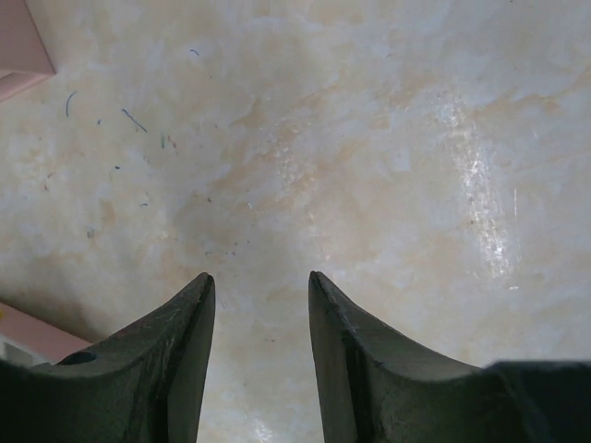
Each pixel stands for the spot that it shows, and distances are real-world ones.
The spot at (259, 138) and the spot at (556, 55) are 17.7 cm apart.
The spot at (42, 321) sits 34.6 cm from the camera.
The direct distance between the spot at (111, 91) and the spot at (279, 241) works out to 16.1 cm.
The spot at (442, 142) is at a depth of 24.9 cm.
The camera's distance to the spot at (259, 138) comes out to 26.8 cm.
